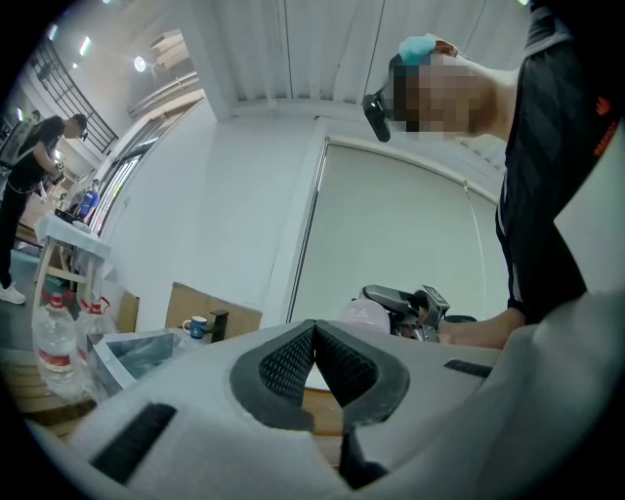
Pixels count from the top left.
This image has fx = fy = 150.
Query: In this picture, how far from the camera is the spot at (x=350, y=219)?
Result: around 109.0 centimetres
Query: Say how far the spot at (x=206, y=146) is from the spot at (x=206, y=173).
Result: around 44.8 centimetres
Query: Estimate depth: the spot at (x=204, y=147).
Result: around 110.6 centimetres
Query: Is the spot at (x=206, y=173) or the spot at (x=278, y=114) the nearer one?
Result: the spot at (x=206, y=173)
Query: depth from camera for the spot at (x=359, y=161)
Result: around 127.9 centimetres
